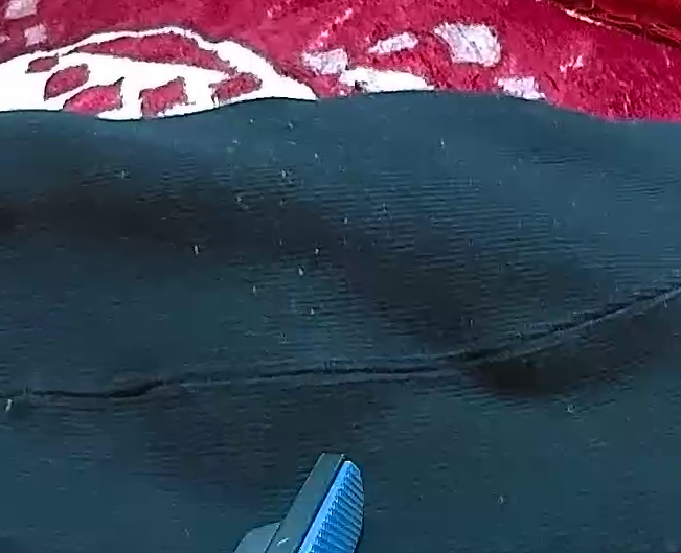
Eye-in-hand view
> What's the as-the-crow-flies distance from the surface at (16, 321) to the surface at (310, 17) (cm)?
17.9
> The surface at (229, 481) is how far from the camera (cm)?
13.5
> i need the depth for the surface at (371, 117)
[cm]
17.7
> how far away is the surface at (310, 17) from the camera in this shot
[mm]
266
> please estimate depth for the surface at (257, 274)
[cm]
15.5
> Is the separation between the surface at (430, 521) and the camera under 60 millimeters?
no
